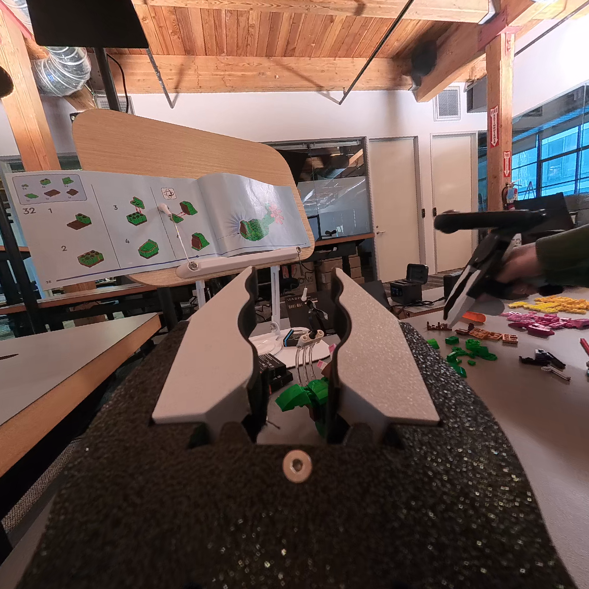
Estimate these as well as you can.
- Next: depth of point (200, 155) minus depth of point (87, 206).
- 105 mm behind.
- I need to know which is nearer the camera, the instruction booklet located at (153, 223) or point (205, 511).
- Point (205, 511) is closer to the camera.
- Point (518, 377) vs point (554, 73), which is nearer the lens?
- Point (518, 377) is closer to the camera.
- distance camera point (576, 447)
- Looks like 181 mm.
